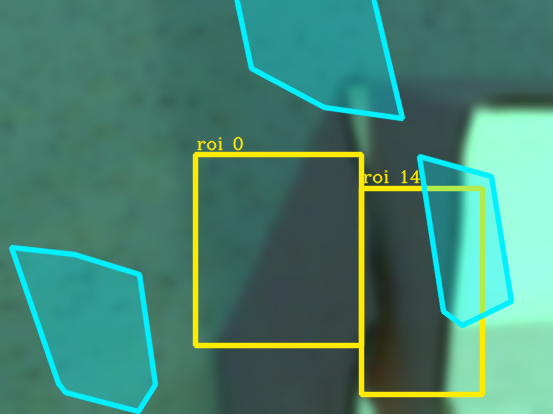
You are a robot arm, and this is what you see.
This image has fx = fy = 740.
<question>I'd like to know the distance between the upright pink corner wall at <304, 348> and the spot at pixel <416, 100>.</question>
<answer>1.9 in</answer>
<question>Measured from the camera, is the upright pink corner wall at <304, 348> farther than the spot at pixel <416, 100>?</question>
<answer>Yes</answer>
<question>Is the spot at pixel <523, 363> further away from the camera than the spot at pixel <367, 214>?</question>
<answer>Yes</answer>
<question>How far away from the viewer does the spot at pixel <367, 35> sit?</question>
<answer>9.9 in</answer>
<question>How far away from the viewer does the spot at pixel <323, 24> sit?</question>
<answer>9.8 in</answer>
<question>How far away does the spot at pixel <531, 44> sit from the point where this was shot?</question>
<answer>10.4 in</answer>
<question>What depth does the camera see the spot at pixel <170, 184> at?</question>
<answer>8.5 in</answer>
